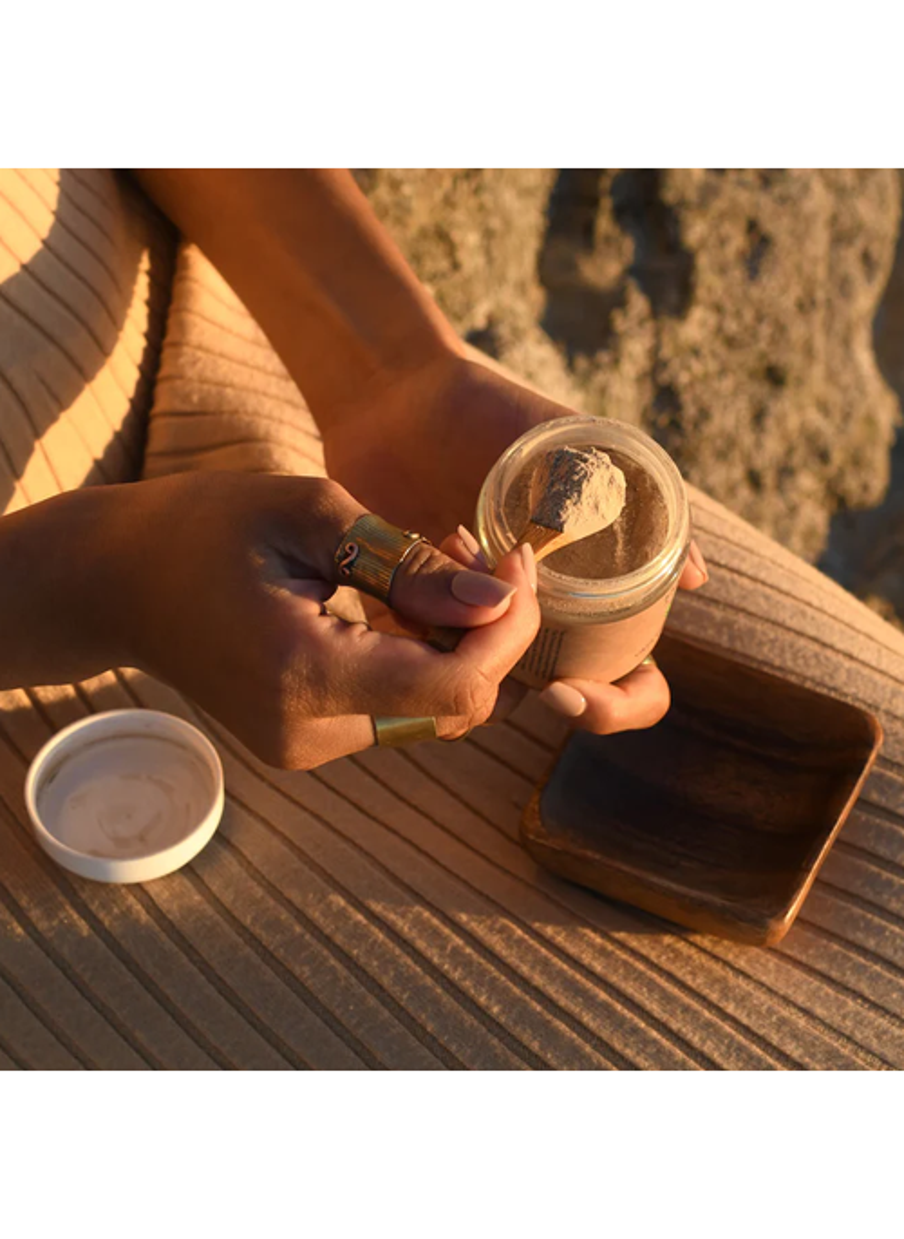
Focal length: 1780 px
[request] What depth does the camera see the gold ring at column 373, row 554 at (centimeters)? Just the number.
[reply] 51.5
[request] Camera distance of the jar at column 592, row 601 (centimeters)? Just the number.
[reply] 55.3
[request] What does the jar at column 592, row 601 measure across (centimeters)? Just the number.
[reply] 6.3
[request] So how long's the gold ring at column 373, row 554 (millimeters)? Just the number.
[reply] 26
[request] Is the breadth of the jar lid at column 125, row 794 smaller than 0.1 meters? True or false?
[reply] True.
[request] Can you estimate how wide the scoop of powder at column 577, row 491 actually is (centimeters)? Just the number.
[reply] 3.0
